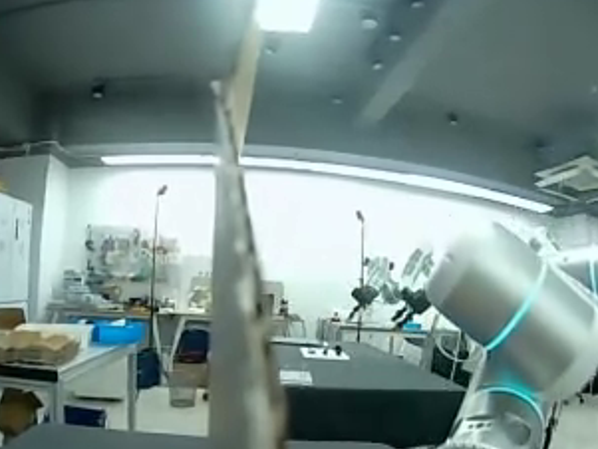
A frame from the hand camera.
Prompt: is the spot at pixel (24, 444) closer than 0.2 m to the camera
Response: no

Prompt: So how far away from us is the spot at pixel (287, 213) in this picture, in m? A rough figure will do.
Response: 5.08

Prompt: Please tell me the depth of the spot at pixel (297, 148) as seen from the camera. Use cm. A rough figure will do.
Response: 482

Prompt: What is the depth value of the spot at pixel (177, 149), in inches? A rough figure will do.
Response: 183

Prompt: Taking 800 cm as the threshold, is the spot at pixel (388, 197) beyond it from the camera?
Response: no

